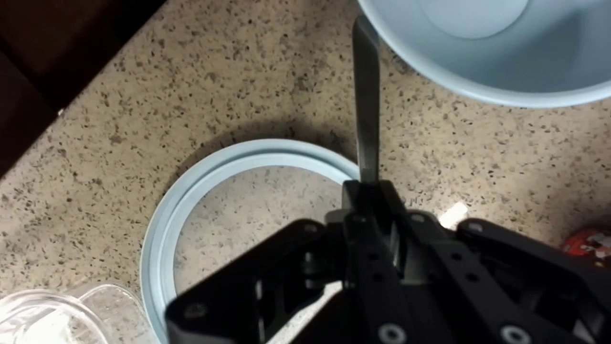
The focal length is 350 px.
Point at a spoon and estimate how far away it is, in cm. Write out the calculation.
Pixel: (366, 105)
Opposite edges: (354, 99), (379, 99)
Size in the image = 379 - 354 = 25 px
Actual size: about 1.2 cm
Depth = focal length * actual size / size in the image = 350 * 1.2 / 25 = 16.8 cm
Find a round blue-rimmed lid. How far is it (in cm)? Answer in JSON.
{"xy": [164, 229], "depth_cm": 24.9}
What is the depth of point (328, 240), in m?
0.124
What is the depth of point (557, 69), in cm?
18.7
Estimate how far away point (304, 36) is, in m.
0.242
